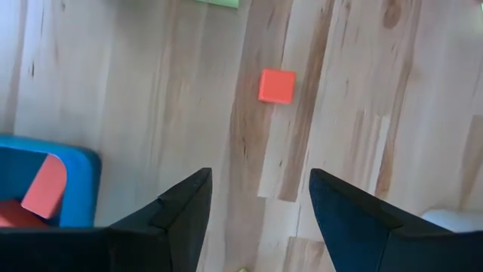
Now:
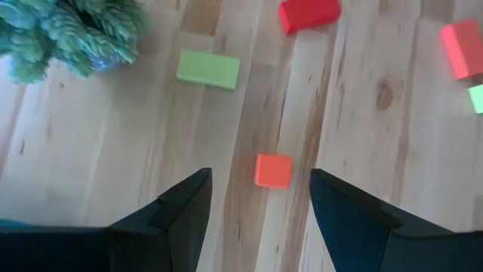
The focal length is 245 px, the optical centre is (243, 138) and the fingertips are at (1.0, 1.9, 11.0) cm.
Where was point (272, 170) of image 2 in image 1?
[276, 83]
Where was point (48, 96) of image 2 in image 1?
[51, 16]
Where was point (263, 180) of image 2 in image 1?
[267, 93]
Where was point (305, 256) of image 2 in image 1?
[306, 171]
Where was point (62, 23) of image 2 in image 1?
out of view
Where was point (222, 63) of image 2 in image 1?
out of view
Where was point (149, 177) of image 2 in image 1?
[157, 96]
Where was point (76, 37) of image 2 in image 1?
out of view
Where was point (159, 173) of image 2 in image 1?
[167, 92]
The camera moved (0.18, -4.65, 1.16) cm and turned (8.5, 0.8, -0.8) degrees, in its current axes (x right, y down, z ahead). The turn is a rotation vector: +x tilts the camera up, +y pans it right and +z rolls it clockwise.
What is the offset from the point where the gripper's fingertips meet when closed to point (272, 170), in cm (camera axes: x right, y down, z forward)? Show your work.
Same point in image 1: (276, 83)
Lens distortion: small
With the camera's turn undone = (276, 83) rotated by (-8.5, -0.8, 0.8) degrees = (272, 121)
Disparity in y = 121 − 170 = -49 px
Pixels from centre = 121 − 138 = -17 px
Depth = (focal length × move down − pixels from centre × move ahead) / disparity = (245 × (-4.65) − (-17) × 1.16) / (-49) = (-1139.25 − (-19.72)) / (-49) = -1119.53 / (-49) = 22.8 cm
Right of the camera = (x − centre x) × depth / focal length = (272 − 243) × 22.8 / 245 = 2.7 cm
Down from the camera = (y − centre y) × depth / focal length = (170 − 138) × 22.8 / 245 = 3.0 cm
From the fingertips = (right, down, depth) − fingertips = (2.7, 3.0, 22.8) − (1.0, 1.9, 11.0) = (1.7, 1.1, 11.8) cm
Between the fingers? no
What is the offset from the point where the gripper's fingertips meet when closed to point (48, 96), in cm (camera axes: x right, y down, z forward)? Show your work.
Same point in image 1: (51, 16)
Lens distortion: small
With the camera's turn undone = (51, 16) rotated by (-8.5, -0.8, 0.8) degrees = (59, 55)
Disparity in y = 55 − 96 = -41 px
Pixels from centre = 55 − 138 = -83 px
Depth = (focal length × move down − pixels from centre × move ahead) / disparity = (245 × (-4.65) − (-83) × 1.16) / (-41) = (-1139.25 − (-96.28)) / (-41) = -1042.97 / (-41) = 25.4 cm
Right of the camera ≈ -20.4 cm
Down from the camera ≈ -4.4 cm
From the fingertips = (right, down, depth) − fingertips = (-20.4, -4.4, 25.4) − (1.0, 1.9, 11.0) = (-21.4, -6.3, 14.4) cm
Between the fingers? no
